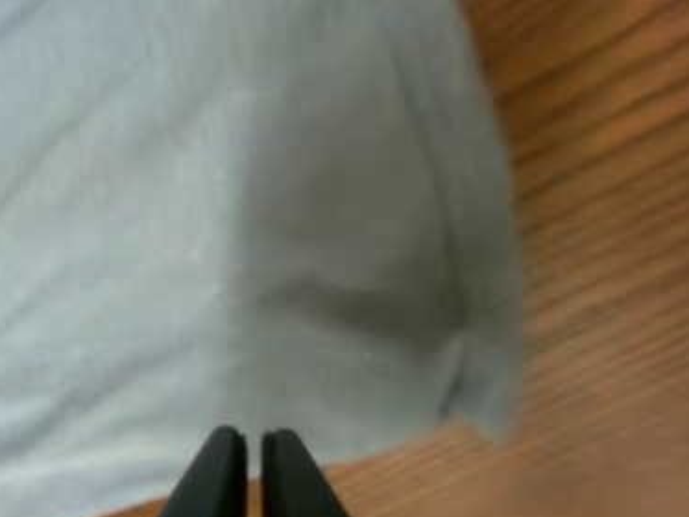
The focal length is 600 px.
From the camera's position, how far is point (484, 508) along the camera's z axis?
8.35 inches

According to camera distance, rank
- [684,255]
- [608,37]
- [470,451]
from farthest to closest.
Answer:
1. [470,451]
2. [684,255]
3. [608,37]

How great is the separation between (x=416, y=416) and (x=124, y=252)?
0.105 meters

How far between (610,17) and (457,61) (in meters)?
0.036

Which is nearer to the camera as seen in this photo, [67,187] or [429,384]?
[67,187]

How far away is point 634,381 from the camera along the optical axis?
0.627 ft

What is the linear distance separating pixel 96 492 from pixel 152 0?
0.173 meters

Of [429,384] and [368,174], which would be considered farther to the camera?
[429,384]

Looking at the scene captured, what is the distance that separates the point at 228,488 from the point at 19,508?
192 mm

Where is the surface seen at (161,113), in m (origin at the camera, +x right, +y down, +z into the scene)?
(-0.051, -0.041, 0.161)

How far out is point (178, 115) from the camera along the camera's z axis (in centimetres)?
16.1

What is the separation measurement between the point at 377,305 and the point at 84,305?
0.093 m

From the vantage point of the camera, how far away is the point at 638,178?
168mm

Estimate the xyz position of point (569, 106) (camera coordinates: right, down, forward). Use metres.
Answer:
(0.056, -0.039, 0.161)

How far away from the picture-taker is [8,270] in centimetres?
18.1

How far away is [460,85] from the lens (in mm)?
158

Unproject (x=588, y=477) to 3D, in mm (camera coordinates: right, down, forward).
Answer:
(76, 69, 205)

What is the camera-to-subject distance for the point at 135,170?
16.7 cm

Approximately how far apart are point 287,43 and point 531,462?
15.0 centimetres

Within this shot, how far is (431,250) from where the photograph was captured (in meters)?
0.176

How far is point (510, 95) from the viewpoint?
15.9 centimetres

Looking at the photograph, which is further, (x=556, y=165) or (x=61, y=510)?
(x=61, y=510)

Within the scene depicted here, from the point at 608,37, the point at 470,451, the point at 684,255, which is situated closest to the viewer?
the point at 608,37
